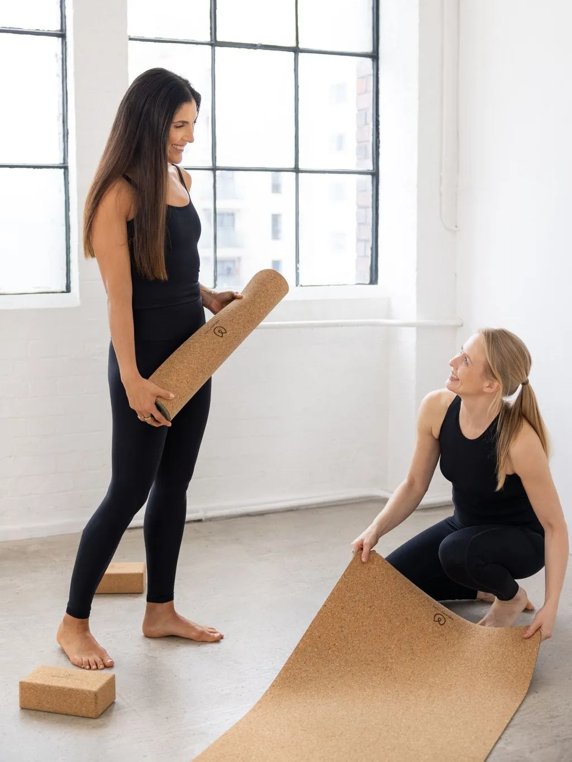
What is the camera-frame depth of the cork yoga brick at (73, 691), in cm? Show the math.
Opposite edges: (18, 685), (115, 697)
Physical size parallel to the image plane ~ 23.6 cm
Apparent size = sqrt((115 - 18)**2 + (697 - 685)**2) = 98 px
Focal length ~ 890 px
Distance from the camera = focal length * physical size / apparent size = 890 * 23.6 / 98 = 214.3 cm
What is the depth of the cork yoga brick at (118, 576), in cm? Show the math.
Opposite edges: (98, 586), (145, 585)
Physical size parallel to the image plane ~ 15.8 cm
Apparent size = sqrt((145 - 98)**2 + (586 - 585)**2) = 47 px
Distance from the camera = focal length * physical size / apparent size = 890 * 15.8 / 47 = 299.2 cm
